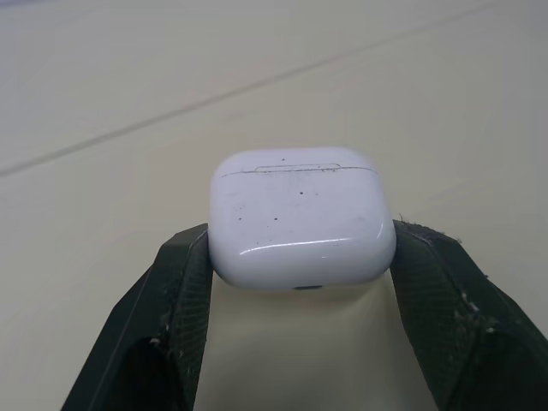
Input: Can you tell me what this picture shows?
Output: Two dark gripper fingers hold a glossy white case with rounded corners above a plain, pale surface.
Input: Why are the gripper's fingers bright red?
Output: They aren't red; they're dark, nearly black.
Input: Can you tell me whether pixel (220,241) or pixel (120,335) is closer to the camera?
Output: pixel (120,335)
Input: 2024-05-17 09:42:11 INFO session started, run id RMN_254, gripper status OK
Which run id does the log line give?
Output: RMN_254
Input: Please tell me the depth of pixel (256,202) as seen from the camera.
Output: 8.8 centimeters
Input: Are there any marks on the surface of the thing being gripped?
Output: Yes, it has a few small dark specks scattered over it.
